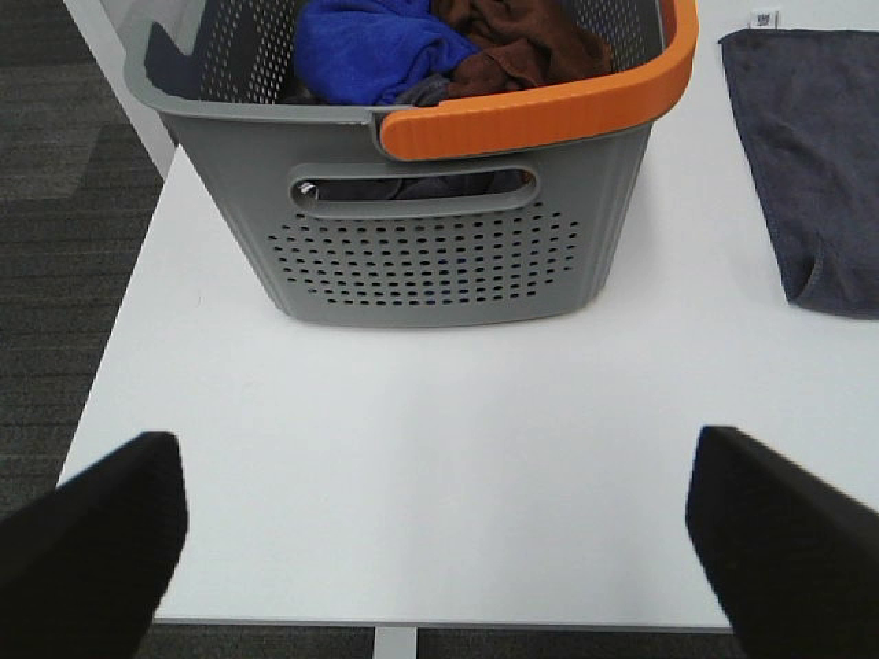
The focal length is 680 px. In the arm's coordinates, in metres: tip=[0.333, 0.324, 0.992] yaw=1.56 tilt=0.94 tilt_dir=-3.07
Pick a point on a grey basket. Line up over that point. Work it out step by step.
Grey basket: pixel (440, 232)
Where the gripper would land: (481, 645)
Error right in the image ≈ -0.012 m
Error up in the image ≈ 0.179 m
Image right, in the arm's axes = (cos(yaw), sin(yaw)) = (cos(1.56), sin(1.56)) = (0.011, 1.000)
Image up, in the arm's axes = (-sin(yaw), cos(yaw)) = (-1.000, 0.011)
Move = error right × image right + error up × image up = -0.012 × (0.011, 1.000) + 0.179 × (-1.000, 0.011) = (-0.179, -0.010) m
Target = tip + move = (0.333, 0.324) + (-0.179, -0.010) = (0.154, 0.314) m
Distance to move = √((-0.179)² + (-0.010)²) = 0.179 m
Lined up before moving (within 0.02 m)? 0.179 ≥ 0.02, so no
